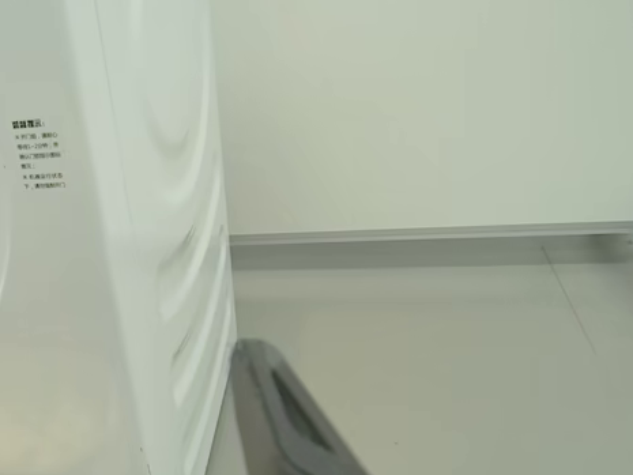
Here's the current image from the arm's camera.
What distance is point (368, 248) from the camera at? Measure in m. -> 1.284 meters.
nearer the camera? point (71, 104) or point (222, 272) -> Point (71, 104).
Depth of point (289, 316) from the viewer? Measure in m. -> 1.092 meters.
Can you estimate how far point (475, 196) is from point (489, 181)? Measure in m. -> 0.029 meters.
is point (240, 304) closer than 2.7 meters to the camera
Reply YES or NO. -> YES.
